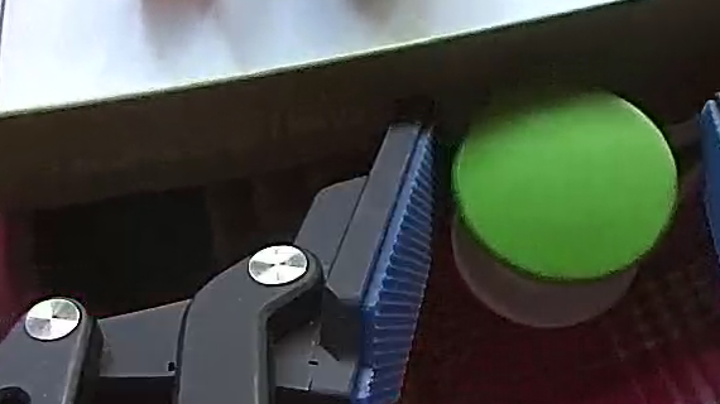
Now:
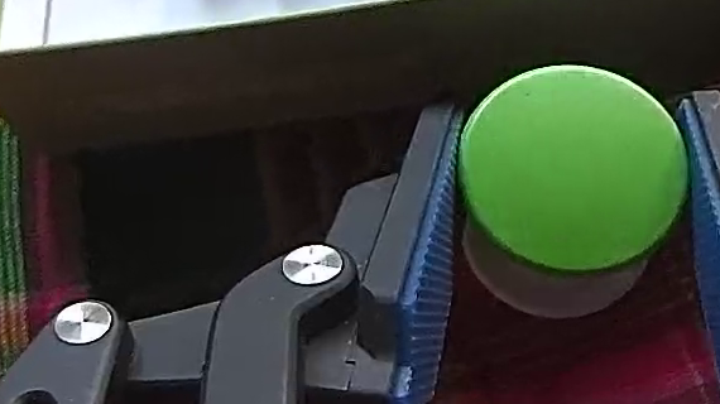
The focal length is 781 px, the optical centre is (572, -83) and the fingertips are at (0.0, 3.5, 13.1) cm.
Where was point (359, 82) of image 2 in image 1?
[309, 136]
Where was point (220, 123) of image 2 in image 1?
[169, 179]
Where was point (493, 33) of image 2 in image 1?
[448, 83]
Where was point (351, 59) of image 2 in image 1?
[300, 114]
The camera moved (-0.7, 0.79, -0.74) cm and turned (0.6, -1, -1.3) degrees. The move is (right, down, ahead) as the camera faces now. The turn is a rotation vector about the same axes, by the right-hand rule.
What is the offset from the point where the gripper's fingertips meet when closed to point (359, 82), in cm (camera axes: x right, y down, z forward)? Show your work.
In image 1: (309, 136)
Lens distortion: too large to triangulate
Depth by eye ≈ 13.1 cm
Right of the camera ≈ -3.7 cm
Down from the camera ≈ 2.9 cm
Offset = (right, down, depth) - fingertips = (-3.7, 2.9, 13.1) - (0.0, 3.5, 13.1) = (-3.7, -0.6, 0.0) cm
Between the fingers? maybe
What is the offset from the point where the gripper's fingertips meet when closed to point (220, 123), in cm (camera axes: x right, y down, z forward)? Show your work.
In image 1: (169, 179)
Lens distortion: too large to triangulate
Depth by eye ≈ 12.9 cm
Right of the camera ≈ -6.4 cm
Down from the camera ≈ 3.8 cm
Offset = (right, down, depth) - fingertips = (-6.4, 3.8, 12.9) - (0.0, 3.5, 13.1) = (-6.4, 0.3, -0.2) cm
Between the fingers? no
